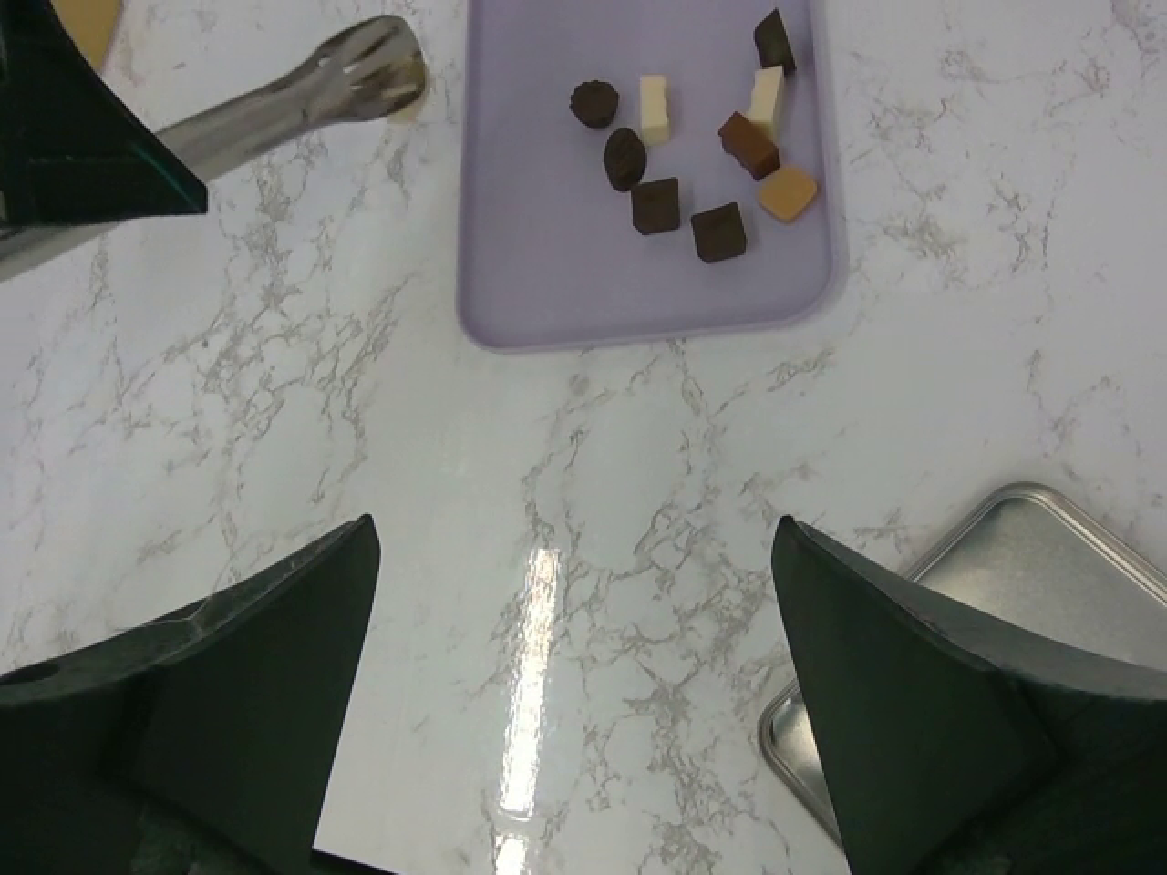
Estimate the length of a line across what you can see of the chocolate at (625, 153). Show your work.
True span ≈ 3.6 cm
Opposite edges: (625, 128), (625, 190)
Apparent span = 190 - 128 = 62 px
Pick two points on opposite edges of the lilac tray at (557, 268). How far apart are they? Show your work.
True span ≈ 22.7 cm
Opposite edges: (464, 175), (832, 175)
Apparent span = 832 - 464 = 368 px
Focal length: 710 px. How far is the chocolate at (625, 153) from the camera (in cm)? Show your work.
Depth = focal length * true span / apparent span = 710 * 3.6 / 62 = 41.2 cm
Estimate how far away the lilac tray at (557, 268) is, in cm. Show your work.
Depth = focal length * true span / apparent span = 710 * 22.7 / 368 = 43.8 cm
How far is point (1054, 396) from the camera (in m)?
0.342
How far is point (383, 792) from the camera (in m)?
0.397
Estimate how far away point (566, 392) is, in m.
0.415
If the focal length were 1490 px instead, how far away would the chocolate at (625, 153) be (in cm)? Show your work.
Depth = focal length * true span / apparent span = 1490 * 3.6 / 62 = 86.5 cm
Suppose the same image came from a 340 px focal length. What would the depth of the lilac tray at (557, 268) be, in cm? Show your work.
Depth = focal length * true span / apparent span = 340 * 22.7 / 368 = 21.0 cm
